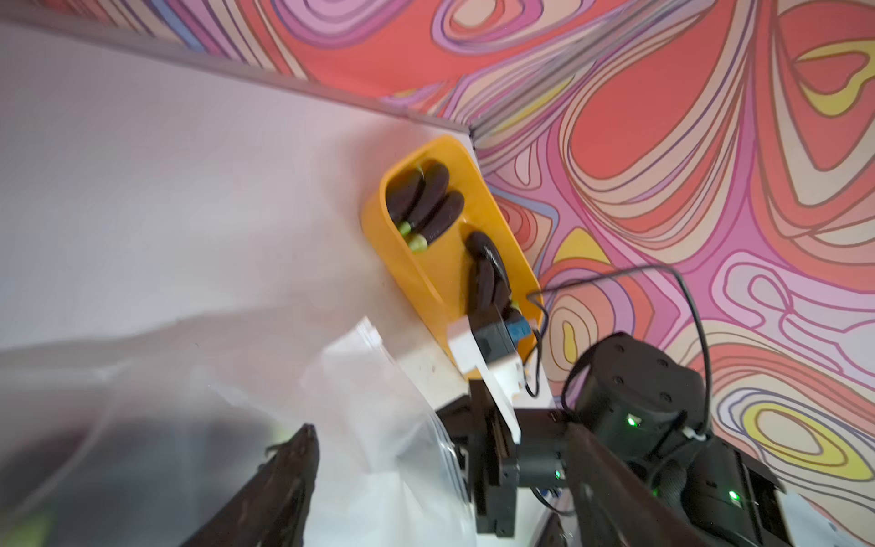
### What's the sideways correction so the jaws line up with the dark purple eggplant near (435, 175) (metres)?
left by 0.005

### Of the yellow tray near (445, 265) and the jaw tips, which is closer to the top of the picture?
the yellow tray near (445, 265)

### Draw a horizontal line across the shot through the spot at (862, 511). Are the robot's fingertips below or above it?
above

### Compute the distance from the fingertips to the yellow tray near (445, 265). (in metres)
0.419

